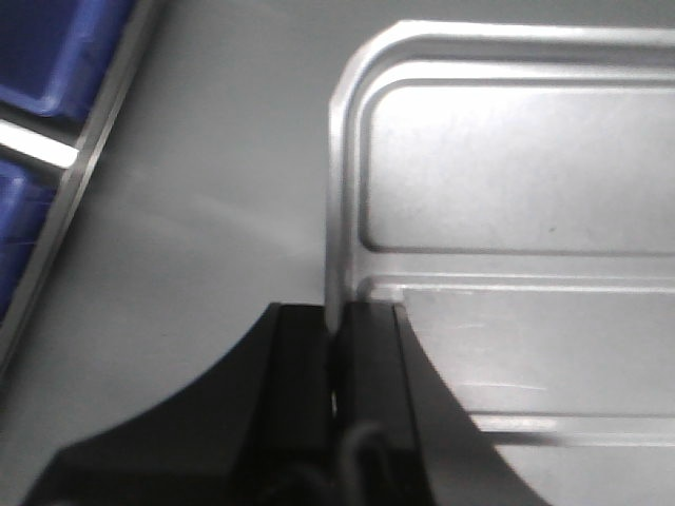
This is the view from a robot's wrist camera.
Q: Distance of the spot at pixel column 484, row 320 from the lens?
A: 133 millimeters
Q: The spot at pixel column 471, row 377 — depth?
A: 136 millimeters
Q: Please report the distance between the lens and the spot at pixel column 458, row 310.
A: 132 millimeters
